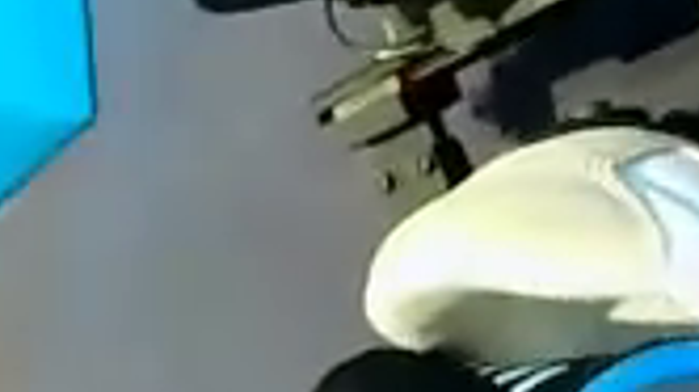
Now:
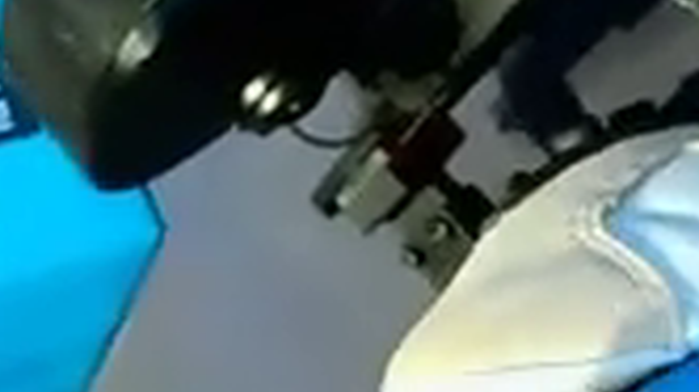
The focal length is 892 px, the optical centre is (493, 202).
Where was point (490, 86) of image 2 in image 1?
[487, 70]
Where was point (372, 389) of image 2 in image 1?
[254, 322]
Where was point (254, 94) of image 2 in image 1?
out of view
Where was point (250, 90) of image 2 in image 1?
out of view
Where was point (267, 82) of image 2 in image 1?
out of view
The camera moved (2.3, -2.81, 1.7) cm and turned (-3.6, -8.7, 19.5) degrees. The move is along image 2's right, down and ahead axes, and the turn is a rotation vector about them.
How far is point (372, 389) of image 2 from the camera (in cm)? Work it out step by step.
In image 1: (254, 322)
Lens distortion: too large to triangulate
Depth ≈ 35.5 cm
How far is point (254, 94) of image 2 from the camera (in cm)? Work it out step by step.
In image 1: out of view, so can't triangulate
Depth ≈ 13.7 cm
